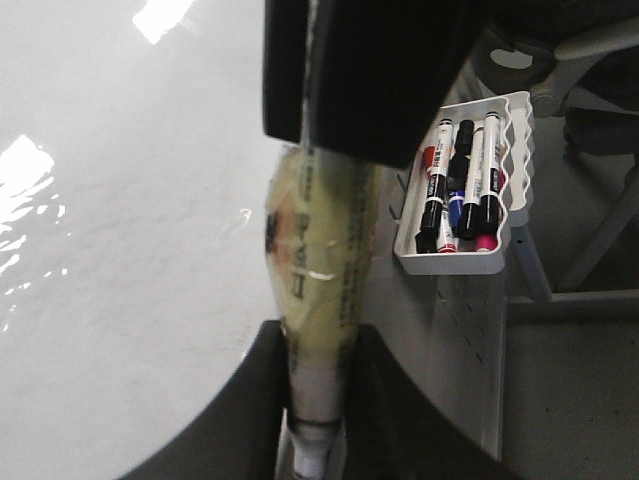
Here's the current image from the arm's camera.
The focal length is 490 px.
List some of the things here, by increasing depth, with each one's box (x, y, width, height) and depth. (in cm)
white plastic basket: [393, 92, 141, 183]; 56.8 cm
office chair: [469, 0, 170, 302]; 60.9 cm

